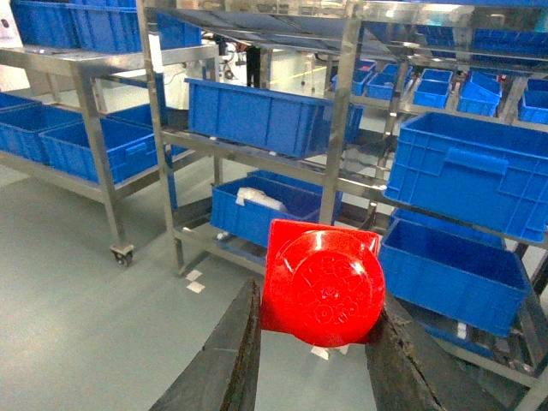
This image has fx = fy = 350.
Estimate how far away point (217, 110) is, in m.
1.121
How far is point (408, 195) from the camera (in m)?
0.753
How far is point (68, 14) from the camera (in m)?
1.452
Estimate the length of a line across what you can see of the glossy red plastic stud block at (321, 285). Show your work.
Physical size ≈ 3.0 cm
Opposite edges: (266, 279), (385, 293)
Apparent size = √((385 - 266)² + (293 - 279)²) = 120 px
